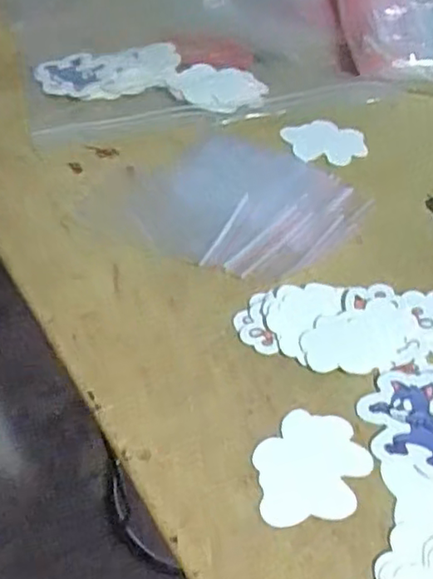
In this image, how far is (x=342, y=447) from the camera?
0.987 ft

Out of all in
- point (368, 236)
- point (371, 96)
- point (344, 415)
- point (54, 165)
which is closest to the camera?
point (344, 415)

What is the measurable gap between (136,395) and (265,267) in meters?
0.113

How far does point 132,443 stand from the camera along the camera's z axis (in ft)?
1.003

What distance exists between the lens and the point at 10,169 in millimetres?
465

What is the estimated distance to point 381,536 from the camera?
0.878ft

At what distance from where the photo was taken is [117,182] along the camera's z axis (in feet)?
1.490

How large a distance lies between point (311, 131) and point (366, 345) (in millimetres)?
215

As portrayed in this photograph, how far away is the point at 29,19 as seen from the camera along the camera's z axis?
0.738 m

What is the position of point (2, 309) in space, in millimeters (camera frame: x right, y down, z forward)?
(-467, 45, 1408)

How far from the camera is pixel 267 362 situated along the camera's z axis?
33.9 centimetres

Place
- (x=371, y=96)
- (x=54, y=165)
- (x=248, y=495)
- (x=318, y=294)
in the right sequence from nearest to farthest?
(x=248, y=495), (x=318, y=294), (x=54, y=165), (x=371, y=96)

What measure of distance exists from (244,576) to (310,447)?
7.1 centimetres

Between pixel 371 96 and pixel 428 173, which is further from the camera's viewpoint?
pixel 371 96

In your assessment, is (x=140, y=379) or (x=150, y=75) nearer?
(x=140, y=379)

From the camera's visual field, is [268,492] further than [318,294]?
No

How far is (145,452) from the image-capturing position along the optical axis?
0.987ft

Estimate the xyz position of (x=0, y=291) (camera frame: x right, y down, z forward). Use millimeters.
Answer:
(-479, 7, 1432)

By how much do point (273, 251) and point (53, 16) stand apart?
492 millimetres

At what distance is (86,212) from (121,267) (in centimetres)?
5.4

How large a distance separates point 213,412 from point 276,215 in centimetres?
15.2

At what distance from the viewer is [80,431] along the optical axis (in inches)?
47.52

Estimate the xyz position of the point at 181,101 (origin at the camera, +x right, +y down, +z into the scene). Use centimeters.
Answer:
(-2.7, -14.6, 51.0)
